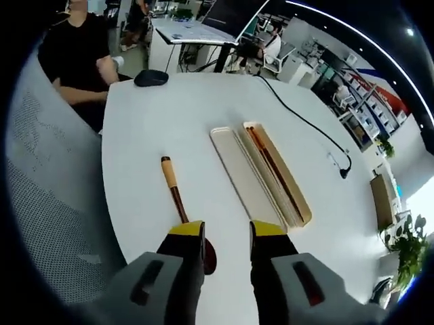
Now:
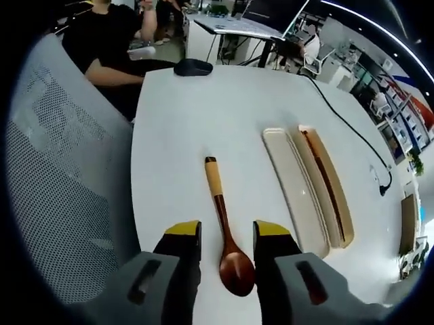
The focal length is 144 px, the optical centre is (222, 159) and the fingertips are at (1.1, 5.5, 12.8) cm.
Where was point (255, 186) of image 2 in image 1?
[206, 178]
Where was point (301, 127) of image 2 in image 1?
[246, 124]
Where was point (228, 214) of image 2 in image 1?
[184, 203]
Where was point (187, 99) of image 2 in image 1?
[145, 108]
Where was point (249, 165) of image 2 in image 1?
[199, 161]
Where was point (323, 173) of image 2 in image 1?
[271, 163]
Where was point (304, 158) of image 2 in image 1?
[250, 150]
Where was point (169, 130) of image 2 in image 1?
[131, 137]
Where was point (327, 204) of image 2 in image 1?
[277, 190]
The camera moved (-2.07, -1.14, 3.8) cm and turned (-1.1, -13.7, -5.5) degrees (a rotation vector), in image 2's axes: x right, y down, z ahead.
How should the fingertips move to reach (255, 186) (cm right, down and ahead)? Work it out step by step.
In image 1: (206, 178)
Lens distortion: too large to triangulate
Depth ≈ 19.4 cm
Right of the camera ≈ 4.6 cm
Down from the camera ≈ 3.7 cm
Offset = (right, down, depth) - fingertips = (4.6, 3.7, 19.4) - (1.1, 5.5, 12.8) = (3.5, -1.8, 6.6) cm
Between the fingers? no
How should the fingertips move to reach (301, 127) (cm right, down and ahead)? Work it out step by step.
In image 1: (246, 124)
Lens distortion: too large to triangulate
Depth ≈ 24.5 cm
Right of the camera ≈ 15.3 cm
Down from the camera ≈ -6.3 cm
Offset = (right, down, depth) - fingertips = (15.3, -6.3, 24.5) - (1.1, 5.5, 12.8) = (14.2, -11.8, 11.7) cm
Between the fingers? no
